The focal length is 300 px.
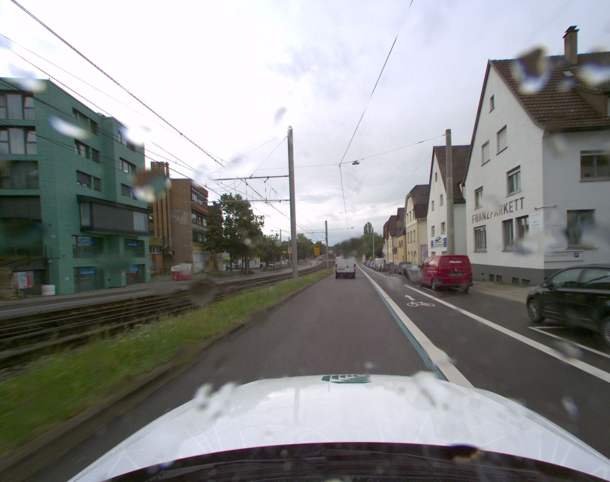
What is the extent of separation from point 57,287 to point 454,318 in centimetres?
3235

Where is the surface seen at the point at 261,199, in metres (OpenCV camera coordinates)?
(-3.11, -3.03, 23.11)

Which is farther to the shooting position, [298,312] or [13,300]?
[13,300]

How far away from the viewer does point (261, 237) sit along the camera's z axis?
2265 inches

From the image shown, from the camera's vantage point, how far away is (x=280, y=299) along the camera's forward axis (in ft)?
38.9

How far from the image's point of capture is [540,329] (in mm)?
5812

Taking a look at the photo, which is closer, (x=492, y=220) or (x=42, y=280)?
(x=492, y=220)

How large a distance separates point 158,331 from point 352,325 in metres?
4.07

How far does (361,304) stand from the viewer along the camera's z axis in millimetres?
10697

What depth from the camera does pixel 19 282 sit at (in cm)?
2084

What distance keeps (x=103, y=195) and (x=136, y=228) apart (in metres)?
4.42

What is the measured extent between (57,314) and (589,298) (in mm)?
15466

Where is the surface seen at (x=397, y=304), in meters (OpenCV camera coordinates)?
(3.38, 2.29, 10.29)

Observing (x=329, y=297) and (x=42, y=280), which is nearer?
(x=329, y=297)

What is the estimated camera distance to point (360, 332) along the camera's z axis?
6.36 metres

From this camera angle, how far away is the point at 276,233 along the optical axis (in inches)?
3122

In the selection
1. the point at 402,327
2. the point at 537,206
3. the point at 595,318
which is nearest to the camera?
the point at 595,318

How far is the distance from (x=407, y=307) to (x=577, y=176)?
36.4 feet

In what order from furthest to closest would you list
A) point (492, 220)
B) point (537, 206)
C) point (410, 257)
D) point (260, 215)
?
point (260, 215), point (410, 257), point (492, 220), point (537, 206)

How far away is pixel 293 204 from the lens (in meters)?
20.4

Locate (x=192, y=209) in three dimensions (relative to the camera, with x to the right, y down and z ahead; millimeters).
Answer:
(-18461, -5023, 52941)

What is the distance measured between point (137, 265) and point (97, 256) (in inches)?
181

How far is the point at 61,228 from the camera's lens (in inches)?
1137
